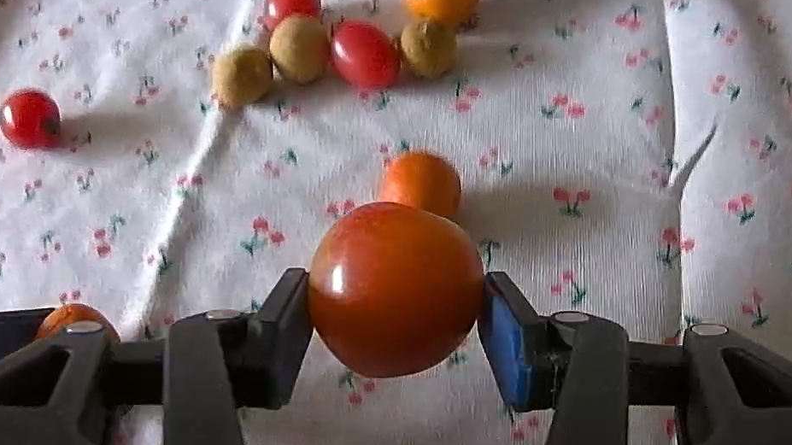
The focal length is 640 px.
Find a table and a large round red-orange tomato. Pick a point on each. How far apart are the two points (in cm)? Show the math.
Table: at (501, 114), depth ≈ 25.6 cm
Large round red-orange tomato: at (396, 300), depth ≈ 12.2 cm
Gap in the image plane ≈ 6.0 cm
Depth gap = 25.6 − 12.2 = 13.4 cm
Straight-line distance = √(gap in the image plane² + depth gap²) = √(6.0² + 13.4²) = 14.7 cm
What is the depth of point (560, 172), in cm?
23.5
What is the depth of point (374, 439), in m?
0.182
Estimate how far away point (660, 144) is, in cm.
23.4
